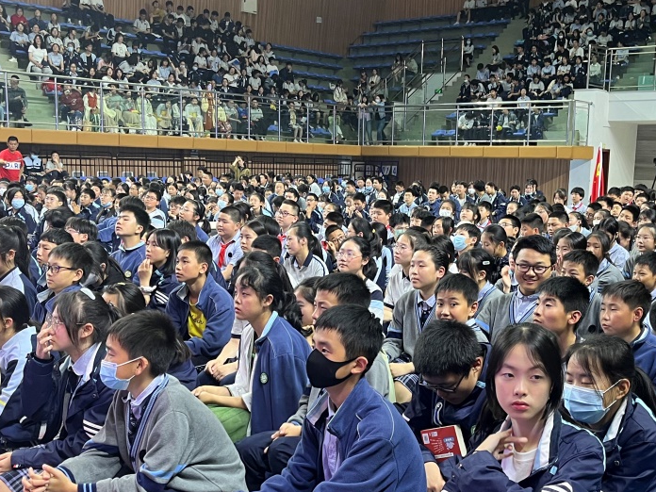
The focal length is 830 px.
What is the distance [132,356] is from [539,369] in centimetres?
158

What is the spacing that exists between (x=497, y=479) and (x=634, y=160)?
1878 centimetres

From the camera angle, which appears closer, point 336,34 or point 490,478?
point 490,478

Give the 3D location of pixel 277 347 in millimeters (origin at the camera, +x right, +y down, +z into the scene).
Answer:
(-239, 484, 3910)

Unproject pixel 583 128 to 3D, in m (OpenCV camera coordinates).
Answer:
(5.49, -2.50, 17.75)

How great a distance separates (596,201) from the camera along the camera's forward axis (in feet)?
37.0

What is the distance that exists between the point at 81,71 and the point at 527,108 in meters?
9.37

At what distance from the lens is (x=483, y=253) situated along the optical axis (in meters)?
5.28

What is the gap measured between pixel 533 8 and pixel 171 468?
75.4 feet

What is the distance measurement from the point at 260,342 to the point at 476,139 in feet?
50.9

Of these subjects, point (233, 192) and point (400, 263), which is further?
point (233, 192)

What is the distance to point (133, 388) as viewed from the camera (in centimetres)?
322

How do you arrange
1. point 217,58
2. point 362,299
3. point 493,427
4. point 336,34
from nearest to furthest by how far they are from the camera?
point 493,427 < point 362,299 < point 217,58 < point 336,34

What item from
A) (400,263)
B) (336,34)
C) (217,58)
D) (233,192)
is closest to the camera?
(400,263)

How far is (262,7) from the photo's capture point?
2497cm

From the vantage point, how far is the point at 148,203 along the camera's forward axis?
9.97 metres

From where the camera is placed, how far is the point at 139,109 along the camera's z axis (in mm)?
16206

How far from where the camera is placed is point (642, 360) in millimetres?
3471

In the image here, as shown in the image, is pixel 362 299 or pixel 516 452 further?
pixel 362 299

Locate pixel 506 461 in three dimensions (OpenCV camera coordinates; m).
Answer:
(0.51, 0.62, 2.31)

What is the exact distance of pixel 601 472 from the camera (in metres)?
2.21

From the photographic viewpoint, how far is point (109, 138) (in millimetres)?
15661

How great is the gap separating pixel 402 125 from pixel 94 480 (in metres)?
17.6
